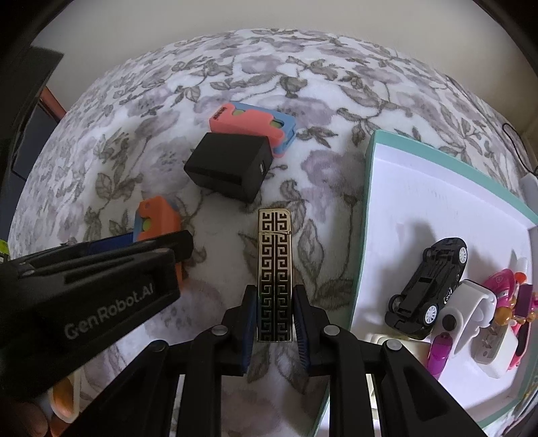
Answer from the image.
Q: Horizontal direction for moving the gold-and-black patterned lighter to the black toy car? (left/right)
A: Right
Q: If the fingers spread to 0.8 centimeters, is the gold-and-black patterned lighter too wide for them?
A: Yes
